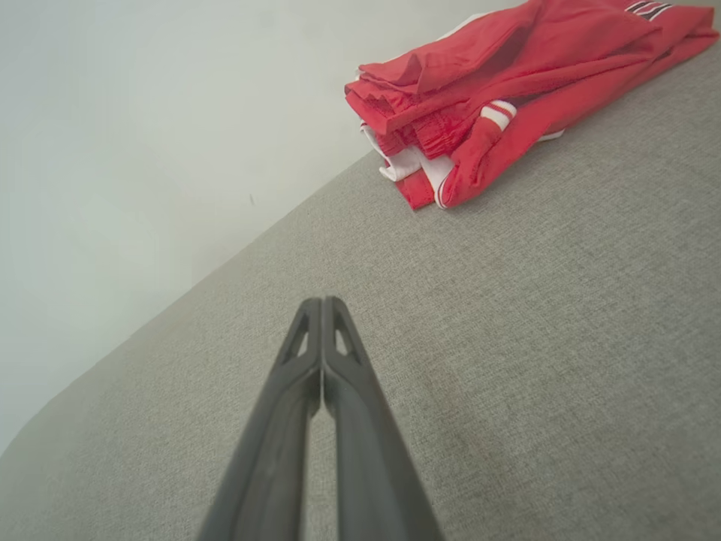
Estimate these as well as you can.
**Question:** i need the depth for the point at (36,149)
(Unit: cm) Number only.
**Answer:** 51.1

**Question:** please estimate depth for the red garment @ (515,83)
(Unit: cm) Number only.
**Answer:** 22.8

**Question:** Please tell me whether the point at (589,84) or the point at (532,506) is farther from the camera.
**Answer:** point at (589,84)

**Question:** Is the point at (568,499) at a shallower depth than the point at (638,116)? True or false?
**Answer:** true

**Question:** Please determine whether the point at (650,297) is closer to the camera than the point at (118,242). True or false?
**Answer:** true

